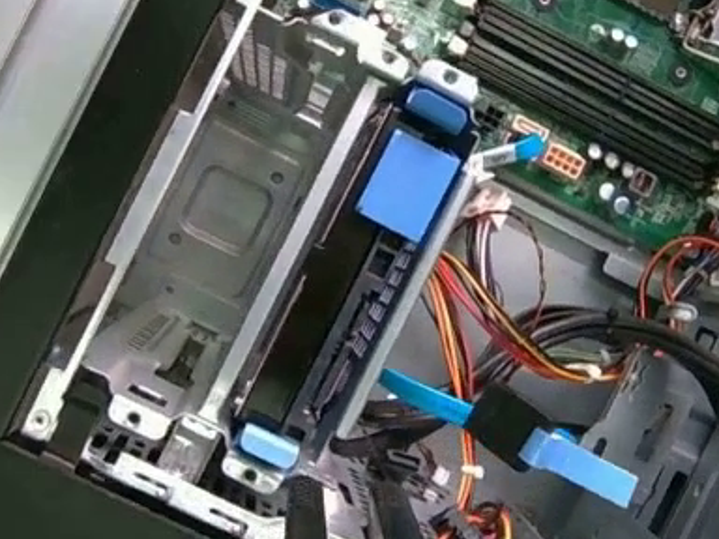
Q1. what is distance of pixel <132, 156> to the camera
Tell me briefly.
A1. Looks like 18.3 centimeters.

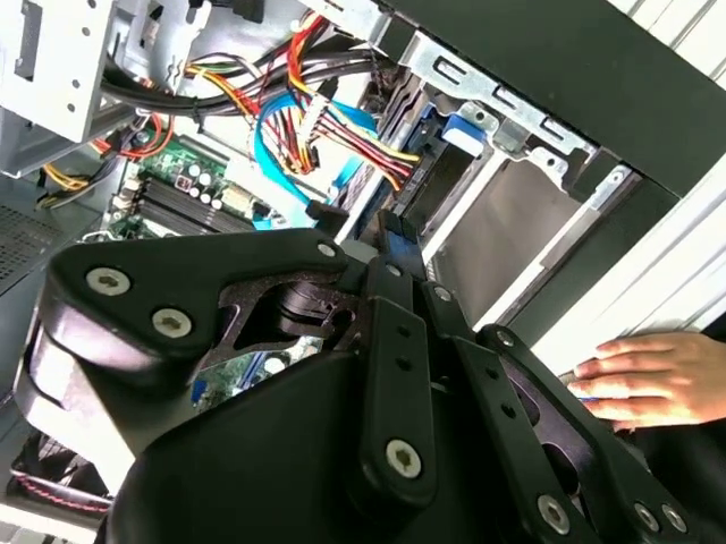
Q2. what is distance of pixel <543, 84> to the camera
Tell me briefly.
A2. Looks like 15.5 centimeters.

